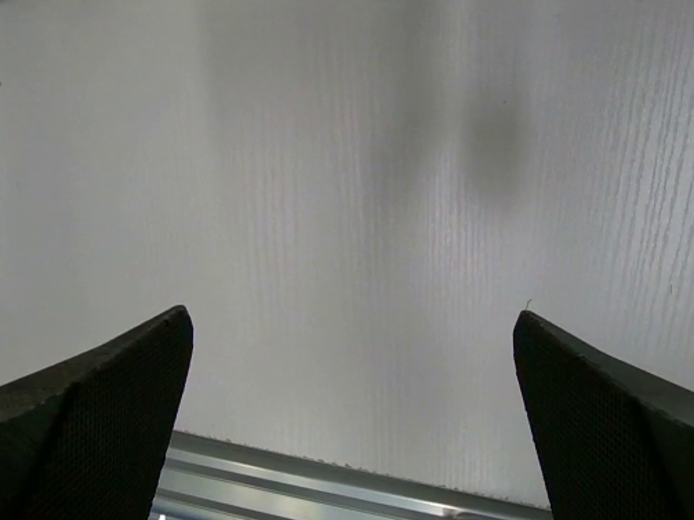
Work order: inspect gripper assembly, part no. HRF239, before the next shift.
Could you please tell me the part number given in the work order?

The part number is HRF239.

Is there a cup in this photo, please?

No, there isn't.

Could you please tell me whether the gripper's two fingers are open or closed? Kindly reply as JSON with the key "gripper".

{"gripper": "open"}

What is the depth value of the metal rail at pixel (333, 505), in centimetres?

35.2 cm

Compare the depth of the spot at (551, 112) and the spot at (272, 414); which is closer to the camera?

the spot at (551, 112)

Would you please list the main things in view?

Two dark gripper fingers, a pale surface, a metal rail

